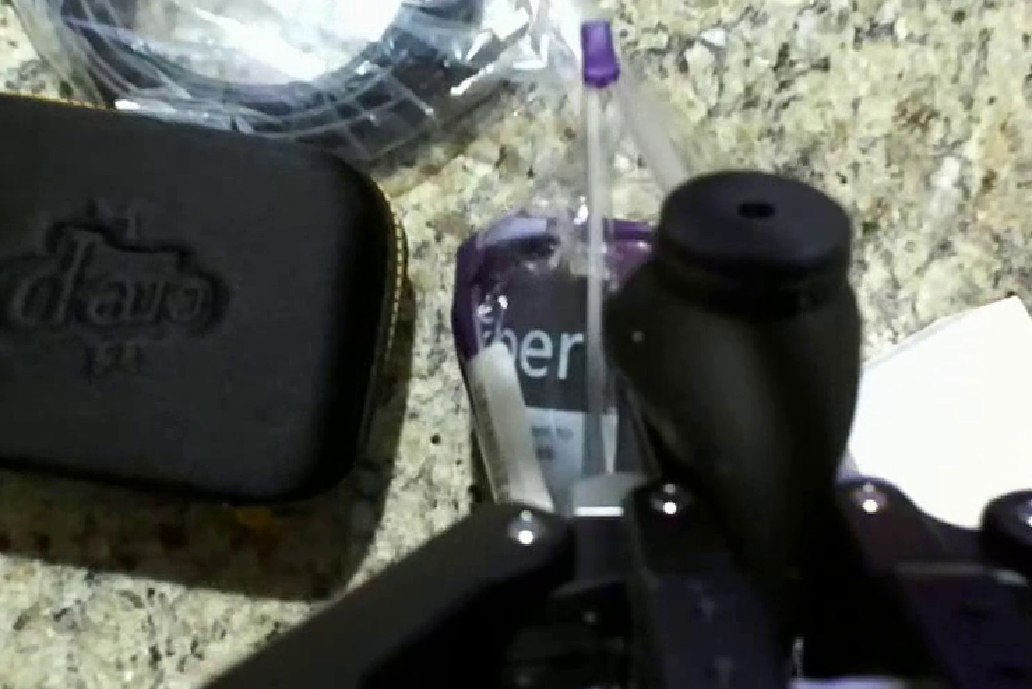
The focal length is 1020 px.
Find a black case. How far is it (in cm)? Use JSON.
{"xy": [130, 271], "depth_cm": 25.7}
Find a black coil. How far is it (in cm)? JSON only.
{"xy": [354, 111], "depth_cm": 30.0}
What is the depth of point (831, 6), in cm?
33.5
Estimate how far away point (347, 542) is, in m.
0.311
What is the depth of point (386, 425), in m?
0.315
